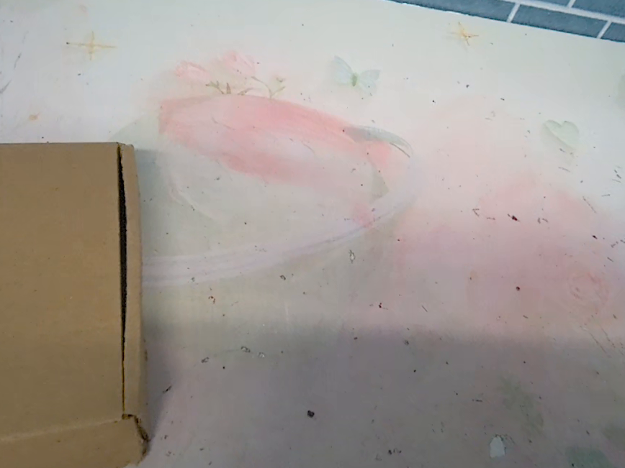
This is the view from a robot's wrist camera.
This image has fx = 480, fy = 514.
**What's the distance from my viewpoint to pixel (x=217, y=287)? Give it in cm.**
28.5 cm

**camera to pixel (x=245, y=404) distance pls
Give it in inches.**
9.9 in

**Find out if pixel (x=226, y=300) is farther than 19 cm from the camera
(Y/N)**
Y

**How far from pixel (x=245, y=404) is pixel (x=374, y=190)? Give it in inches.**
6.5 in

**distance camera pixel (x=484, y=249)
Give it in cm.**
33.4 cm

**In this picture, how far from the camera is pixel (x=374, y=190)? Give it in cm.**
34.6 cm

